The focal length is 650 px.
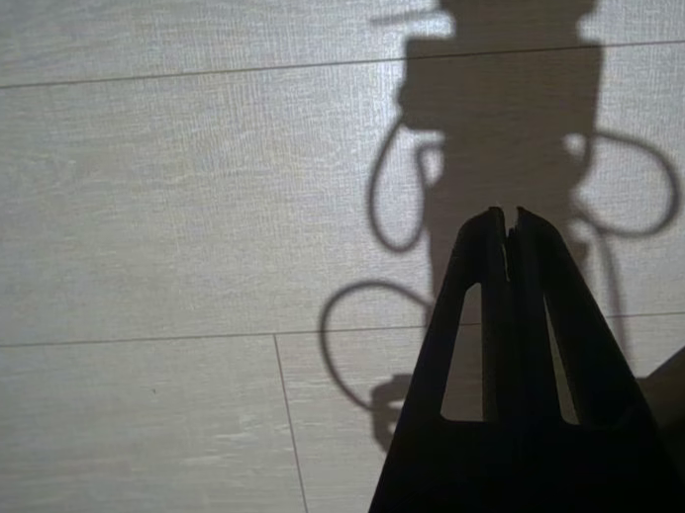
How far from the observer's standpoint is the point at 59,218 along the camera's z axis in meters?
0.514

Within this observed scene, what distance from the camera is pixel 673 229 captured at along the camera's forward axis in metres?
0.432

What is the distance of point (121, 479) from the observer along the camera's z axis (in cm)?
59.3

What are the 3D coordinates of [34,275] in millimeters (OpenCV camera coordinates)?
(-231, 14, 535)

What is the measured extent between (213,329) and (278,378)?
0.064m

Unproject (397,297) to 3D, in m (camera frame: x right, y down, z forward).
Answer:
(0.043, 0.031, 0.486)

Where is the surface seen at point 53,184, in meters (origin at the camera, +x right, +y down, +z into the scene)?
(-0.204, -0.052, 0.505)

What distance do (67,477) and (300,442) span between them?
0.212 metres

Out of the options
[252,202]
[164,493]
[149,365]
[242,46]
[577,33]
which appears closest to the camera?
[577,33]

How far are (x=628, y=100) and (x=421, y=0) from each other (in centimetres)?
15.3

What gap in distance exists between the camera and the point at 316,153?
1.510 ft

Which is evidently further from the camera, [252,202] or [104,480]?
[104,480]

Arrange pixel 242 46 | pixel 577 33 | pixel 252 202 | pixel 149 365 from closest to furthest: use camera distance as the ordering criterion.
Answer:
pixel 577 33
pixel 242 46
pixel 252 202
pixel 149 365

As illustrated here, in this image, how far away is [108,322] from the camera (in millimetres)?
538

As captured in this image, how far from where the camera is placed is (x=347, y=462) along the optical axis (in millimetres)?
547

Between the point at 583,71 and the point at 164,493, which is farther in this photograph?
the point at 164,493

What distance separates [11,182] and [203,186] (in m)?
0.142

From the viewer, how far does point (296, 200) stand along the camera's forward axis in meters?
0.475

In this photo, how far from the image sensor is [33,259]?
1.740 ft

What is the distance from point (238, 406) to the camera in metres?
0.545

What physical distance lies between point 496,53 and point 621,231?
0.507 feet

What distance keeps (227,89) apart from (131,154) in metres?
0.087

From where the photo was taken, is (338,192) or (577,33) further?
(338,192)
